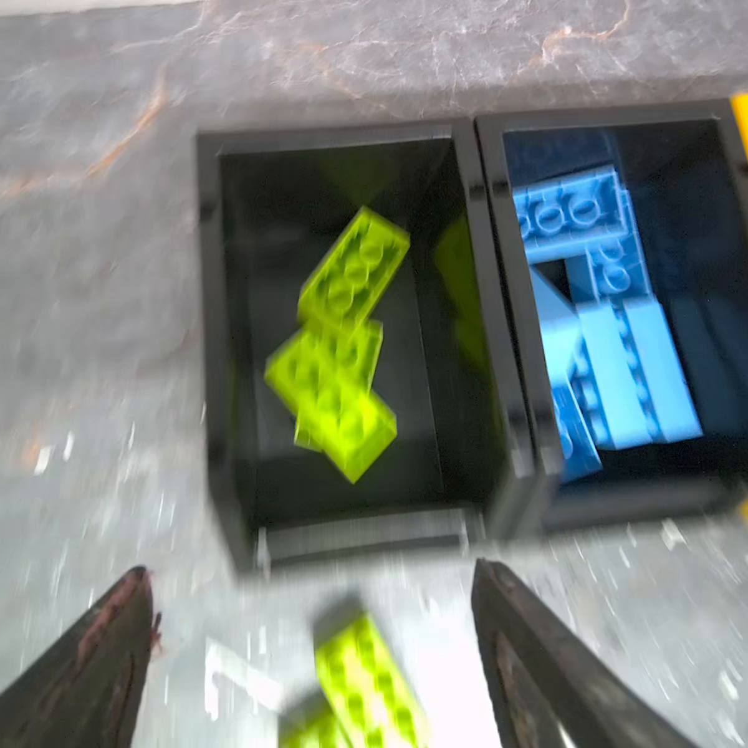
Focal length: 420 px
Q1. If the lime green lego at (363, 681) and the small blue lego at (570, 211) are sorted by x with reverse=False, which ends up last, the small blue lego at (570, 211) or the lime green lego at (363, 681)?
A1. the small blue lego

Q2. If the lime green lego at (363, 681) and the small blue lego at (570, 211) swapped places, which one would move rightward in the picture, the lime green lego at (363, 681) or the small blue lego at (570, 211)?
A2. the lime green lego

